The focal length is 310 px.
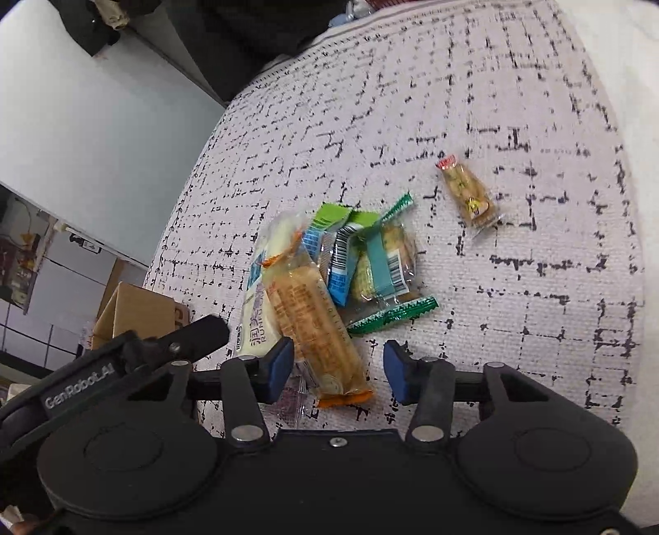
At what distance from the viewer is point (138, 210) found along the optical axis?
1.173 metres

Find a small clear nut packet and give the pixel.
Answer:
(468, 196)

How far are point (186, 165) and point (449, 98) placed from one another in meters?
1.444

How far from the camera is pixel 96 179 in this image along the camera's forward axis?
98.3 centimetres

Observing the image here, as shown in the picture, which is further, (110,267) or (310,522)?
(110,267)

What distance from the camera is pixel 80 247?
1780 millimetres

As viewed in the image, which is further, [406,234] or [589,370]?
[406,234]

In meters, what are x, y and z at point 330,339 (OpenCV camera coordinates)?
(-0.004, 0.034, 0.154)

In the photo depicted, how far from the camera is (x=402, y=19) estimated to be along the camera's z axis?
1.016ft

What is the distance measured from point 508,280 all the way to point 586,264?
0.048 metres

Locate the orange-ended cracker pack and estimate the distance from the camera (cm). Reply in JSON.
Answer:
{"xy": [317, 325], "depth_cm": 15.7}

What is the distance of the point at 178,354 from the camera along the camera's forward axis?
11.2cm

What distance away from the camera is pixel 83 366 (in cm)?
8.3

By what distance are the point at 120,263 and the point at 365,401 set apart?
8.565ft

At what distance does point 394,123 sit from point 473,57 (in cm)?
10.8

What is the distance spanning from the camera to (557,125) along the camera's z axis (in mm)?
151

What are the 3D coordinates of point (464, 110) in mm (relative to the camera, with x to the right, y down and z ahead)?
(98, -126, 200)

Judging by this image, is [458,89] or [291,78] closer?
[458,89]

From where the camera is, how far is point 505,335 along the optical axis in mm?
138
